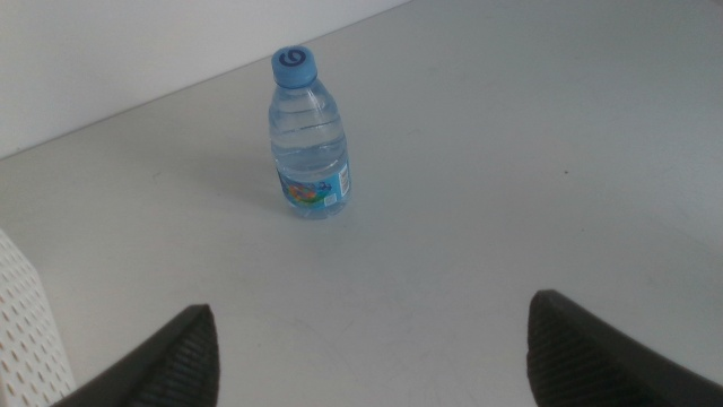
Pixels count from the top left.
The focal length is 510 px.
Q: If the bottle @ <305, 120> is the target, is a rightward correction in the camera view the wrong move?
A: yes
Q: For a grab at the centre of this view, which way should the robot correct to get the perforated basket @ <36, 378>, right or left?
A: left
